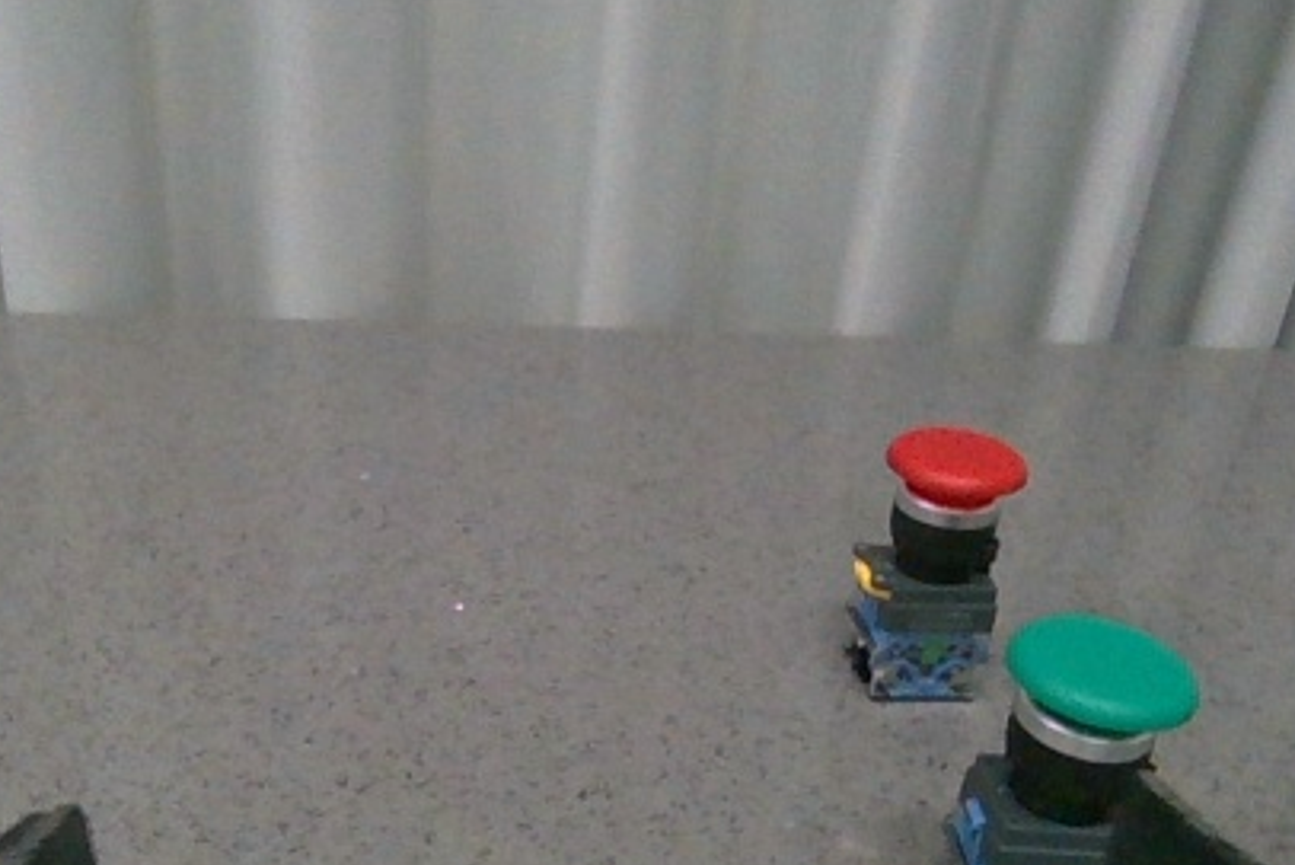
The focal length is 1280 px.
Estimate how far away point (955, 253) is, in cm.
65.4
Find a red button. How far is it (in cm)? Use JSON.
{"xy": [955, 467], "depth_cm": 34.2}
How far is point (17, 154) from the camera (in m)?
0.619
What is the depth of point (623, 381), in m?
0.603
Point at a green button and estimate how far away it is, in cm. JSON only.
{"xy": [1095, 675], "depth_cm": 25.5}
